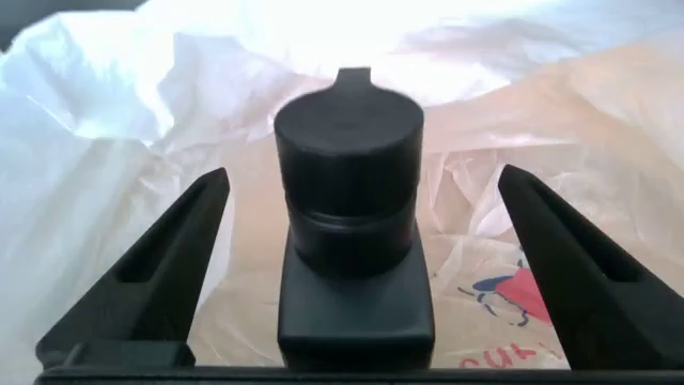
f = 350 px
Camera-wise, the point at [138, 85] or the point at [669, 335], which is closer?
point at [669, 335]
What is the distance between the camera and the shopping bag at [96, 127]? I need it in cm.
8.8
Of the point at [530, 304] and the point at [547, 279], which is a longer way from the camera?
point at [530, 304]
